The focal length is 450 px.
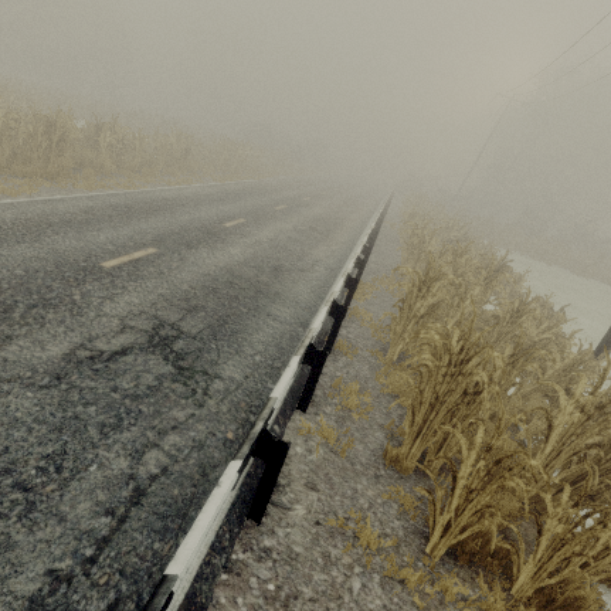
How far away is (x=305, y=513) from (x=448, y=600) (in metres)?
1.32

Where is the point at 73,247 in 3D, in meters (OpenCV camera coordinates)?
(-4.20, -1.04, 7.69)

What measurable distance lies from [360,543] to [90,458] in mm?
2509

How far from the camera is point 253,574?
11.5ft

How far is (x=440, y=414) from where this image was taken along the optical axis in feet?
17.5

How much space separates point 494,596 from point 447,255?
8.41 m

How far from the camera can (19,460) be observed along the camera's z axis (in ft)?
11.0

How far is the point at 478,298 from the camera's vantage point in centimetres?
985

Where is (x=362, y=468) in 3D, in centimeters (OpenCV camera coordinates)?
(60, 184, 524)

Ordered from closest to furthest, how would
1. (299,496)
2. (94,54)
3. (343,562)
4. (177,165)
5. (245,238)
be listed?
(343,562), (299,496), (245,238), (177,165), (94,54)

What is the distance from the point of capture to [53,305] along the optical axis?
5.62 meters

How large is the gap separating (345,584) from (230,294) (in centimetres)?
534

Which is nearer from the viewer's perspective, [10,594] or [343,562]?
[10,594]

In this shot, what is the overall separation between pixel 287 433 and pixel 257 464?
83 centimetres

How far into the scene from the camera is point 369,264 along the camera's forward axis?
15.3m

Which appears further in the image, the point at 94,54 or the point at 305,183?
the point at 94,54

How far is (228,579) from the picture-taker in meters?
3.35

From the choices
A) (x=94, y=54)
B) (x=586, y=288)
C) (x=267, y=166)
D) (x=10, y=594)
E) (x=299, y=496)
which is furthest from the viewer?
(x=94, y=54)

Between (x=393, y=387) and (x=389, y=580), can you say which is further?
(x=393, y=387)
